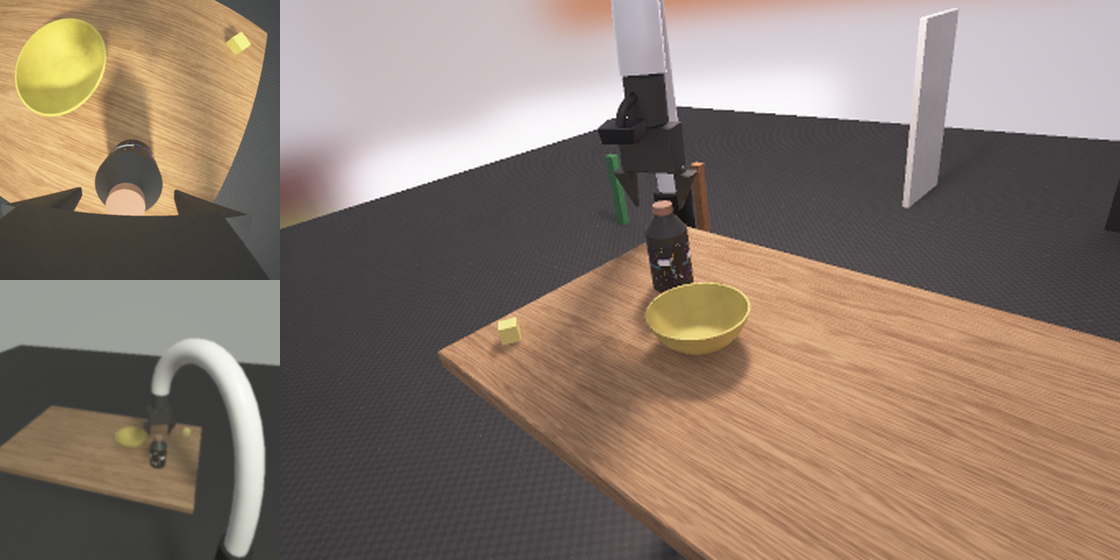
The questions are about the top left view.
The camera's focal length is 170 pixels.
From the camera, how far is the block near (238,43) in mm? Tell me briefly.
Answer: Approximately 213 millimeters.
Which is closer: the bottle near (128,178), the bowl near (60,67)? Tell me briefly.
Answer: The bottle, by the look of it.
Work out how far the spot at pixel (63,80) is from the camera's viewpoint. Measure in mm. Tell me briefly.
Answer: Maybe 241 millimeters.
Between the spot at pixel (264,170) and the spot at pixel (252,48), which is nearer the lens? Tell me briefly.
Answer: The spot at pixel (252,48) sits closer.
